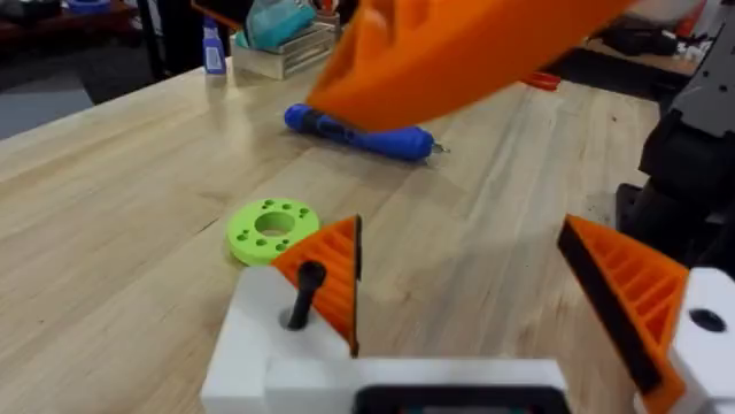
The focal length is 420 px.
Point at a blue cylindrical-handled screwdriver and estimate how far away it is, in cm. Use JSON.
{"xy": [407, 144], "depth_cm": 53.4}
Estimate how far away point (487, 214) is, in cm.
48.4
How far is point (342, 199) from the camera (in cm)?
48.1
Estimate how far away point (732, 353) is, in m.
0.126
